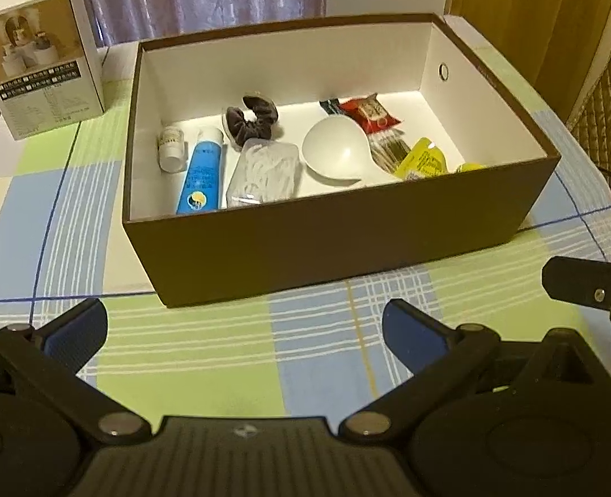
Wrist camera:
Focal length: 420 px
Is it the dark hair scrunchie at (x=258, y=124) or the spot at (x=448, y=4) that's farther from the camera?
spot at (x=448, y=4)
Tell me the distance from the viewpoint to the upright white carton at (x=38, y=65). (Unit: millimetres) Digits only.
379
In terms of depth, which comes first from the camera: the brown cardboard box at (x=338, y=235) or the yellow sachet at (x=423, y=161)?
brown cardboard box
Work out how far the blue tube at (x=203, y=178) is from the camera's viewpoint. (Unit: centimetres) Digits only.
39
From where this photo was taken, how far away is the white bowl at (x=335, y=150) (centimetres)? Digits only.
42
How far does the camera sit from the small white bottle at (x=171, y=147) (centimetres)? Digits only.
41
